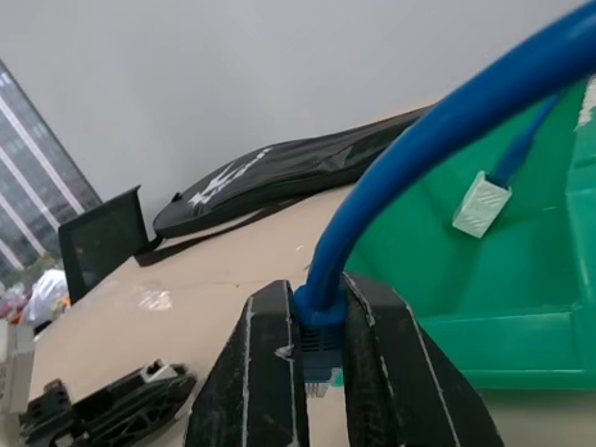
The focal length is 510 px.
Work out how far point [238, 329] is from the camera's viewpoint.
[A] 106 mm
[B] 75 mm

[B] 75 mm

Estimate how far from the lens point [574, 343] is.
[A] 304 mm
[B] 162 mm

[B] 162 mm

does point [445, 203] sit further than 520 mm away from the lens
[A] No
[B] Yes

[A] No

